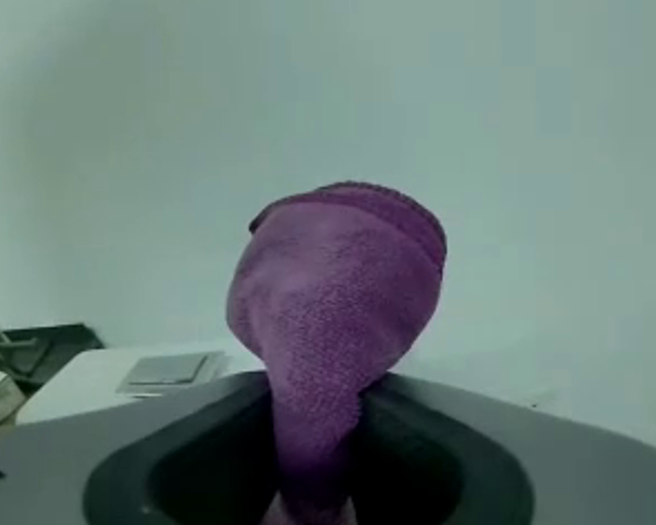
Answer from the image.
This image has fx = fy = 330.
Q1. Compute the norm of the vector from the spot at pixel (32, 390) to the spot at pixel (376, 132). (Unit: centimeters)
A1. Around 64.1cm.

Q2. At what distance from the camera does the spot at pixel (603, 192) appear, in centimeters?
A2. Around 28.9cm.

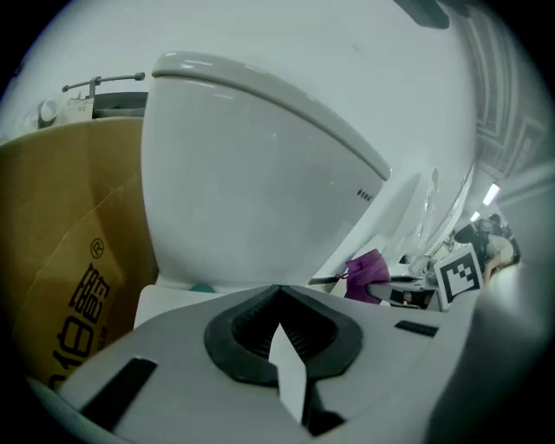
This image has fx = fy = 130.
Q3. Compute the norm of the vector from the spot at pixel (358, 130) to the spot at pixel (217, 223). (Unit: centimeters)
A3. Around 45.9cm.

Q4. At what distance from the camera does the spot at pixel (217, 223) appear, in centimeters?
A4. Around 16.3cm.

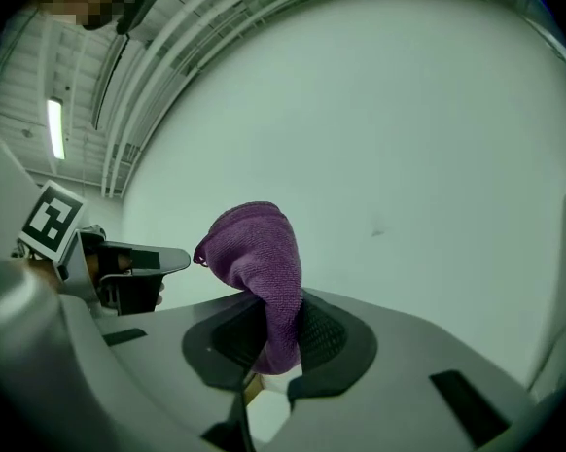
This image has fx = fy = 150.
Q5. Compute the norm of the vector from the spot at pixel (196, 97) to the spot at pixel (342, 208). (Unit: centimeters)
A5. Around 139.4cm.

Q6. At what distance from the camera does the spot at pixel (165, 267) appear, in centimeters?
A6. Around 16.3cm.

